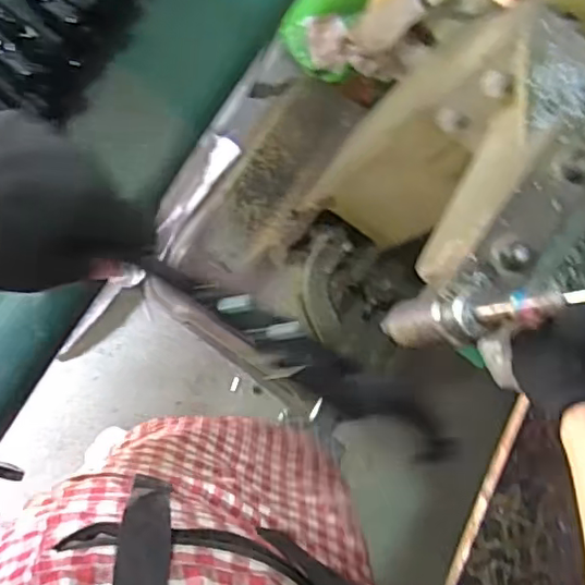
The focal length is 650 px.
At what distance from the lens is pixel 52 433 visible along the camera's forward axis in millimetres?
1157

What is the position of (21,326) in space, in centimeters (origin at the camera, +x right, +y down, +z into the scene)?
(-20.1, 2.5, 45.2)

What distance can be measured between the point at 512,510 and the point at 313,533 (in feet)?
0.59

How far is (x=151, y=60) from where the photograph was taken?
51.5 cm

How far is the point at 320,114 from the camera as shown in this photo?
126.6 centimetres

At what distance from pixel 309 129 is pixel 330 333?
0.39 metres

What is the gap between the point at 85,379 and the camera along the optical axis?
1197mm

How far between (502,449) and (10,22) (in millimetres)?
521

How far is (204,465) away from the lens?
622mm

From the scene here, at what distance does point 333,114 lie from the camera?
126.7 cm

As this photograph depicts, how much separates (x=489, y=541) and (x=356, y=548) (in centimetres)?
12.6

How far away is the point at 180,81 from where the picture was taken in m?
0.52

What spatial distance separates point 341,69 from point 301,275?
1.379ft

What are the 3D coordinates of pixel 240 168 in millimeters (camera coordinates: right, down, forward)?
(-107, -226, 1226)

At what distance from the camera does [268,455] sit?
739 millimetres

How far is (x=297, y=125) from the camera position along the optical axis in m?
1.26

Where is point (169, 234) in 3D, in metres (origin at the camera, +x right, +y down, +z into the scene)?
(-0.237, -0.105, 1.201)

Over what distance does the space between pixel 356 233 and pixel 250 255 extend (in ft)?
0.64

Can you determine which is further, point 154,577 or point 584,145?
point 584,145
